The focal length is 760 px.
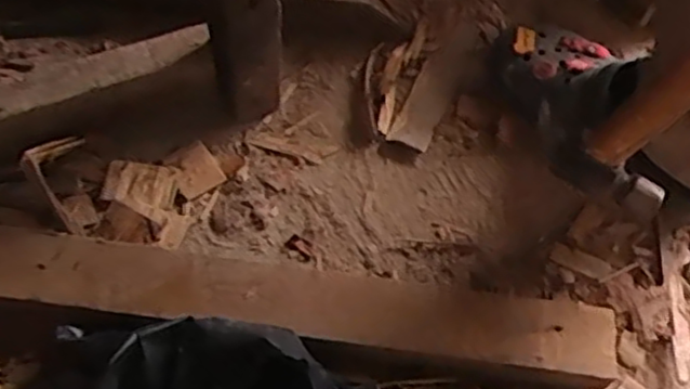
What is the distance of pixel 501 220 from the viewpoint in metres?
0.659

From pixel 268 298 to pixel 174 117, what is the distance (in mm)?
221

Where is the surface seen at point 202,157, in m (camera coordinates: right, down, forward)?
(-0.128, -0.033, 0.691)

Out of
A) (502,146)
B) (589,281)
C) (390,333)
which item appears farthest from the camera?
(502,146)

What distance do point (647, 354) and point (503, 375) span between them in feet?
0.421

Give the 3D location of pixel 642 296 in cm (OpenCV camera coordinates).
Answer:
(25.0, 8.5, 63.2)

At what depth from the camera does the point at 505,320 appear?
580 millimetres

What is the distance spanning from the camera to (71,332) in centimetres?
57.3

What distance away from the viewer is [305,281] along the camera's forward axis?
0.592m

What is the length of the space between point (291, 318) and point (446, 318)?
0.383ft

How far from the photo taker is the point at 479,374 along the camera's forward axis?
577mm

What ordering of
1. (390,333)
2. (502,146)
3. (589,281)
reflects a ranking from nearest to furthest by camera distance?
(390,333) < (589,281) < (502,146)

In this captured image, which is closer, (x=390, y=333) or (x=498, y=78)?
(x=390, y=333)

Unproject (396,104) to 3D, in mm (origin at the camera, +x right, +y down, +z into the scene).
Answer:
(49, -85, 729)

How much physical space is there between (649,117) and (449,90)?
0.353m

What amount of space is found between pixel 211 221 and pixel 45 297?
0.487ft

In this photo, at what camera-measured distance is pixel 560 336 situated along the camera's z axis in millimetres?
575

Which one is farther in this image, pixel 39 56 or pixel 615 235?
pixel 39 56

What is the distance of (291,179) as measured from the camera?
68.8cm

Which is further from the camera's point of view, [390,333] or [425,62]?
[425,62]

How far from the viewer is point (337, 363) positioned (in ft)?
1.870

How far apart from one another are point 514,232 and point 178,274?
283 mm

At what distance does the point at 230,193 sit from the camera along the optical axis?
67.9cm
